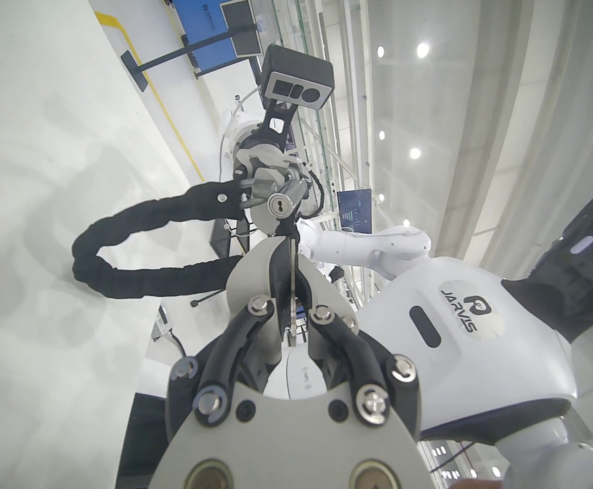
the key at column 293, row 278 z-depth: 116 millimeters.
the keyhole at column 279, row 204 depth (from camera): 153 millimeters.
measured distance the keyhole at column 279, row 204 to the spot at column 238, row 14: 2666 millimeters.
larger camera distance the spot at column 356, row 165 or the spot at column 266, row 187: The spot at column 356, row 165.
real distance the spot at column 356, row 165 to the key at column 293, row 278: 6220 millimeters.
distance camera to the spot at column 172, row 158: 546 millimeters.
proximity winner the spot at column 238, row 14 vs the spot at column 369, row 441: The spot at column 369, row 441.
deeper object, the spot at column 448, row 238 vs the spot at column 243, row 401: The spot at column 448, row 238.
